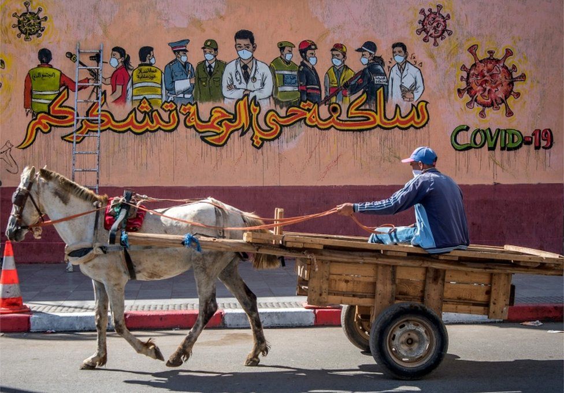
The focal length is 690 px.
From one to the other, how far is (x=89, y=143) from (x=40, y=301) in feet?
13.7

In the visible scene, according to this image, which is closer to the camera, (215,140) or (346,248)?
(346,248)

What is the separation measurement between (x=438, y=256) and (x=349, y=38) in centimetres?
775

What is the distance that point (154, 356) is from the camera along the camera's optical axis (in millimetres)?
6457

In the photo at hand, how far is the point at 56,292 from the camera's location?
10.1 meters

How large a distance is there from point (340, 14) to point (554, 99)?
4507 millimetres

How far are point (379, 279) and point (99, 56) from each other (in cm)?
841

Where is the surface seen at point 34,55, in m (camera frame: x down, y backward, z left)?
(-2.60, -12.70, 4.55)

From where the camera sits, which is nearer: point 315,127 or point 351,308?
point 351,308

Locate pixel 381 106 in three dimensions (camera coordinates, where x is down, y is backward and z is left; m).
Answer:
(-1.72, -13.13, -1.89)

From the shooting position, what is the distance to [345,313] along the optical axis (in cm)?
711

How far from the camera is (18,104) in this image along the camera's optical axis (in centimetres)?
1270

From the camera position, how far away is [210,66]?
1285 cm

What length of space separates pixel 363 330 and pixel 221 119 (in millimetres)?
6718

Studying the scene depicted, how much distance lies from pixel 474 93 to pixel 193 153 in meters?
5.54

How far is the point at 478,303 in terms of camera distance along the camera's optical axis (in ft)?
20.8

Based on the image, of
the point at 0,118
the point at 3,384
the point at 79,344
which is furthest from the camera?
the point at 0,118

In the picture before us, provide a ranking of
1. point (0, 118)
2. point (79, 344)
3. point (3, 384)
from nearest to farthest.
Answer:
1. point (3, 384)
2. point (79, 344)
3. point (0, 118)

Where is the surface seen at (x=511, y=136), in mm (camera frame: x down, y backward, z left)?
(-1161, -13375, -4448)

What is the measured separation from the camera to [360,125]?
1311 cm

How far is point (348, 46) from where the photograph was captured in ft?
42.8

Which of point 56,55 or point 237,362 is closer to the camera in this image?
point 237,362

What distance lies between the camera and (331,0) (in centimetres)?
1307
